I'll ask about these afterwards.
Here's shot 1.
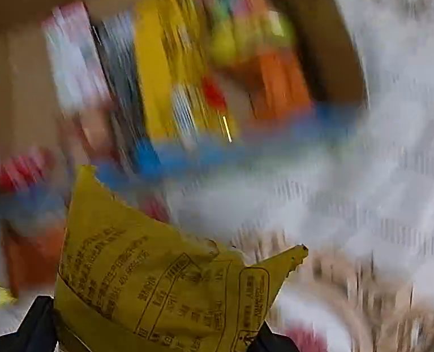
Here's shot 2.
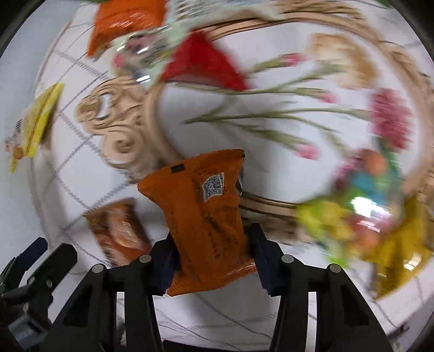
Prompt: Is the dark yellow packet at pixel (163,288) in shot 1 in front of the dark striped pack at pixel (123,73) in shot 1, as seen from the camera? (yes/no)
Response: yes

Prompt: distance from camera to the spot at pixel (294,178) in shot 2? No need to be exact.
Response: 11 centimetres

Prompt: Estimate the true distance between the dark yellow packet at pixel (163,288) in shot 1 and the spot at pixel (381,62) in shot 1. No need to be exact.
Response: 28 centimetres

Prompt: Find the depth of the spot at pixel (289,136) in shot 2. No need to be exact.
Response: 11 centimetres

